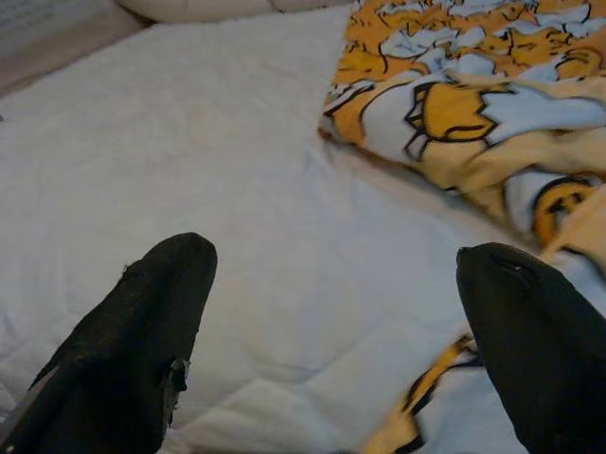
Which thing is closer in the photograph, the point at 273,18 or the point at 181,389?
the point at 181,389

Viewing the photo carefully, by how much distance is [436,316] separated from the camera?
0.934ft

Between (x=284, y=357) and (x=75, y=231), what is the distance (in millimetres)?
289

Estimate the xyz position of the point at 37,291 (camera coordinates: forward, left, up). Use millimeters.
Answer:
(369, 257, -60)

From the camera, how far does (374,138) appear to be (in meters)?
0.411

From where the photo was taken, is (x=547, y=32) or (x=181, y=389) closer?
(x=181, y=389)

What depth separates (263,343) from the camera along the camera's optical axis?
303 mm

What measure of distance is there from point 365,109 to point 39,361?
1.287 feet

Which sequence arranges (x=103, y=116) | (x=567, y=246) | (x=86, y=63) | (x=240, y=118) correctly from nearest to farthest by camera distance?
(x=567, y=246)
(x=240, y=118)
(x=103, y=116)
(x=86, y=63)

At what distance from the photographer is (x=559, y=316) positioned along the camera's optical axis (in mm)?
67

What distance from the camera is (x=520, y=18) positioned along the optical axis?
758 mm

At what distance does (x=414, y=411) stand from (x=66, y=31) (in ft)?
3.920

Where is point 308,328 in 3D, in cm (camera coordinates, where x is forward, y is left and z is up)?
(30.2, -0.1, -7.8)

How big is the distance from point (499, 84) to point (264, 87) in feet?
1.330

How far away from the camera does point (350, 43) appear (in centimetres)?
75.3

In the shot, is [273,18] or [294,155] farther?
[273,18]

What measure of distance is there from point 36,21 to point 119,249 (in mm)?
884

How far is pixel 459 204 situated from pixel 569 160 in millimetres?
93

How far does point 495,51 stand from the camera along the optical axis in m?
0.628

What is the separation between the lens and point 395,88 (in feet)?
1.350

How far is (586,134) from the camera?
32.4cm

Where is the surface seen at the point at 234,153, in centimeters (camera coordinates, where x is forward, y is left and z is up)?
(50.8, 9.5, 9.8)

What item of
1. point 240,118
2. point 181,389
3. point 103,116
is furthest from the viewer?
point 103,116
